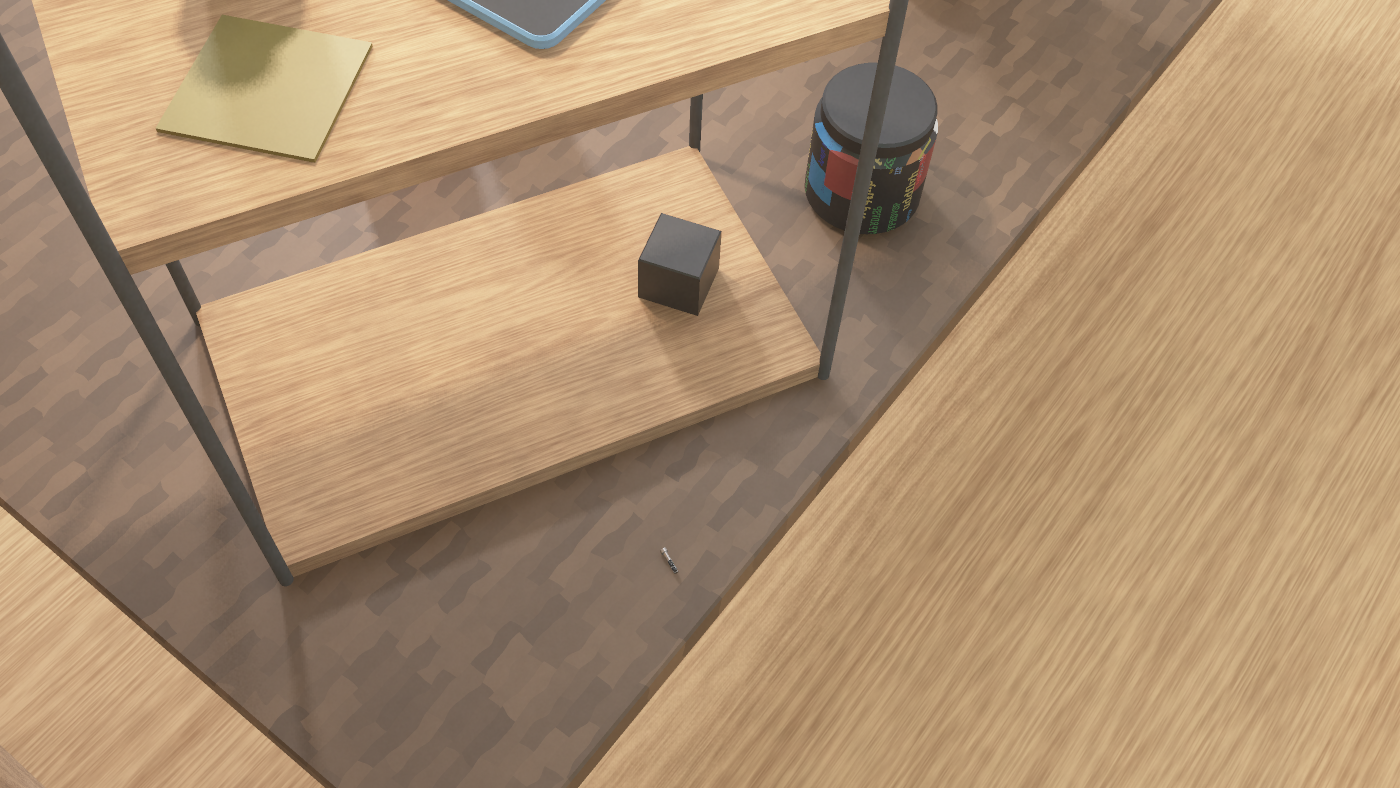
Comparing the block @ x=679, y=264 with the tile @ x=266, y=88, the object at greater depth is the block.
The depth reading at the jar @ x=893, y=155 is 948 mm.
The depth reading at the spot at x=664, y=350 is 942 mm.
